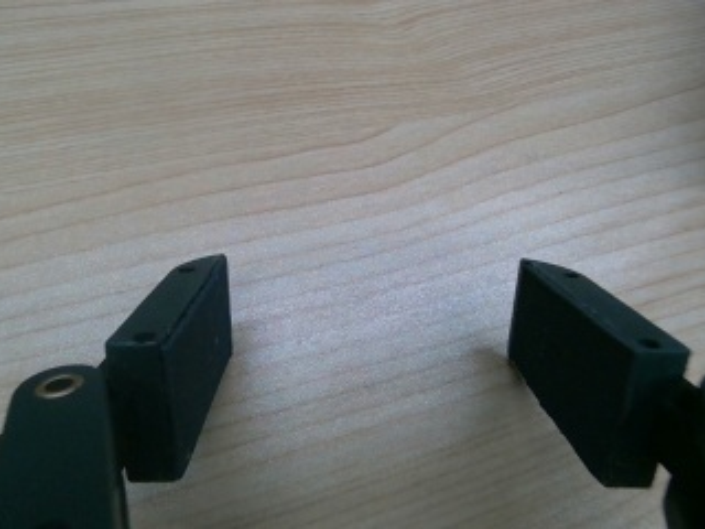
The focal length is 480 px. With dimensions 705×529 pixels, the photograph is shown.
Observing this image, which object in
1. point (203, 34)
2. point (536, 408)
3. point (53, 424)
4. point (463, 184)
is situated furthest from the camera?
point (203, 34)

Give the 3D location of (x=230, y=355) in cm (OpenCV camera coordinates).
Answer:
(-2.7, 2.0, 10.6)

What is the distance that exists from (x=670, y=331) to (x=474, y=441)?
0.059 meters

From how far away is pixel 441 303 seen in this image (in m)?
0.118

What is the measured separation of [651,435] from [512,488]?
0.039 m

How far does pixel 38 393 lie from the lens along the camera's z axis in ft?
0.196

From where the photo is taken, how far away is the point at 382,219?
0.423 feet

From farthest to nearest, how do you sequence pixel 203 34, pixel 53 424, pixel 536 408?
pixel 203 34
pixel 536 408
pixel 53 424

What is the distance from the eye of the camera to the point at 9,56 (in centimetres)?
14.9

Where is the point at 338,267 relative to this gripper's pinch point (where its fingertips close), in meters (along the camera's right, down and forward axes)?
(-0.007, -0.007, 0.007)

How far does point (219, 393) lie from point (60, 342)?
0.039 metres

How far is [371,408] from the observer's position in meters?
0.105

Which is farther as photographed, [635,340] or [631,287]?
[631,287]

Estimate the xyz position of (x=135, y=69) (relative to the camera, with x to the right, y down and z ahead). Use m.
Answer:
(-0.070, -0.063, 0.150)

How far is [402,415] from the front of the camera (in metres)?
0.105

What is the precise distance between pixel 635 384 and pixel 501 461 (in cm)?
4.4

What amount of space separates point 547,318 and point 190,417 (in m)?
0.061

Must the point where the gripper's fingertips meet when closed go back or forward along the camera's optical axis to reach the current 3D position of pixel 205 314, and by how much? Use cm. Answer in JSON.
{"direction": "back", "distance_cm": 3.5}

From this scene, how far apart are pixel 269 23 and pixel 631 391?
15.7cm

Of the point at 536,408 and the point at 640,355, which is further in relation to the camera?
the point at 536,408

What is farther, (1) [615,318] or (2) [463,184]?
(2) [463,184]

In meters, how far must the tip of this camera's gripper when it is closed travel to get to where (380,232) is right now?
0.021

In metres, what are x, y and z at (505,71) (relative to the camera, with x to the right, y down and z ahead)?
(0.051, -0.064, 0.162)

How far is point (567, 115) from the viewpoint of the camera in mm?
153

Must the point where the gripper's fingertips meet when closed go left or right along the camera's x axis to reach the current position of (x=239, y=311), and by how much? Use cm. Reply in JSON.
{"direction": "left", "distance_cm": 3.0}

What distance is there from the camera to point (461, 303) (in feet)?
0.390

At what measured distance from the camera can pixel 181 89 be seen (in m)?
0.147
